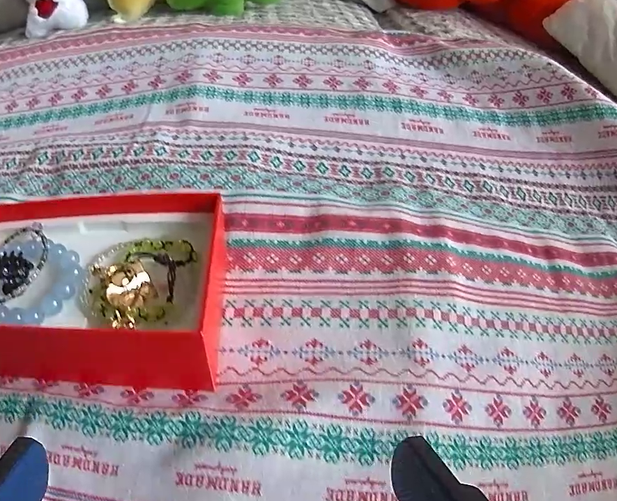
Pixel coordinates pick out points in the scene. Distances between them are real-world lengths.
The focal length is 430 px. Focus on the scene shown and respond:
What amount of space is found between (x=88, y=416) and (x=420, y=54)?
471mm

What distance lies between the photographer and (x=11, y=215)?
23.0cm

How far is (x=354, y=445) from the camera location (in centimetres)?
19.5

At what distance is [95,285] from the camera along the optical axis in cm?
21.3

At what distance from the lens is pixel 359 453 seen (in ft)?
0.634

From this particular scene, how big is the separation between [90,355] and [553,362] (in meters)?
0.274

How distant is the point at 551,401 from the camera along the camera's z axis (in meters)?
0.222

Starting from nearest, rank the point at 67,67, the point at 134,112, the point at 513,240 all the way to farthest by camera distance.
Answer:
the point at 513,240 < the point at 134,112 < the point at 67,67

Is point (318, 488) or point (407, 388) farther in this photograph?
point (407, 388)

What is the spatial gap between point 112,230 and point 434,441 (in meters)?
0.217

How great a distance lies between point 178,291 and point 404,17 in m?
0.696

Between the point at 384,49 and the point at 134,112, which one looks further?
the point at 384,49

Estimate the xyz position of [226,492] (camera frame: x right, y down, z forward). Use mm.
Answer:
(-35, 112, 173)

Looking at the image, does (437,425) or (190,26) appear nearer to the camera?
(437,425)

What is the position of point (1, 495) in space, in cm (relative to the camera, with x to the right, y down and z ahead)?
(-6.5, 5.2, 6.4)

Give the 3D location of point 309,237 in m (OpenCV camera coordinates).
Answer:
(0.001, -0.008, 0.289)

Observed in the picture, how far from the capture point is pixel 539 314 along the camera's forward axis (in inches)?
10.25

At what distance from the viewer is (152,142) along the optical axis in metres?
0.332

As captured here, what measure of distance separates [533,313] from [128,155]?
1.054ft

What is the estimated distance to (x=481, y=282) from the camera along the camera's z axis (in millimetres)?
273

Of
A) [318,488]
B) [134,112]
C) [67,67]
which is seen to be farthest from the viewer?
[67,67]

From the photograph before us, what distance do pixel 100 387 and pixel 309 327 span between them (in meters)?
0.125

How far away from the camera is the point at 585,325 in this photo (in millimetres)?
257
